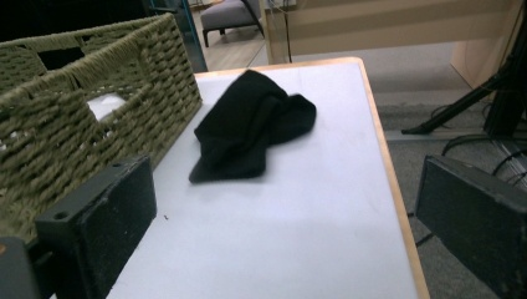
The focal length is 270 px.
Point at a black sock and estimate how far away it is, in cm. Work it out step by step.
Pixel: (249, 127)
Opposite edges: (195, 183), (285, 93)
Span in pixels = sqrt((285 - 195)**2 + (183 - 93)**2) = 127 px
Actual span ~ 12.7 cm
Depth = focal length * actual span / span in pixels = 270 * 12.7 / 127 = 27.0 cm
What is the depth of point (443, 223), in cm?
8.1
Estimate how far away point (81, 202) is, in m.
0.063
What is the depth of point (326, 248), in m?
0.175
